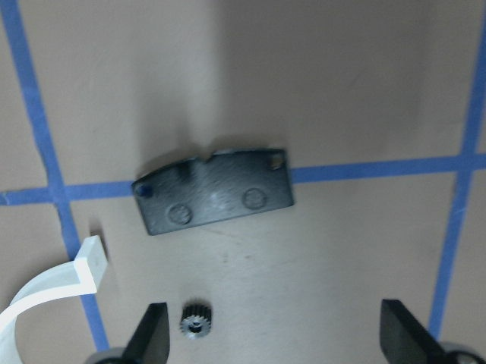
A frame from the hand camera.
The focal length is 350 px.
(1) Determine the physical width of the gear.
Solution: 2.0 centimeters
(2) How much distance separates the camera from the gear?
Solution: 23.4 centimeters
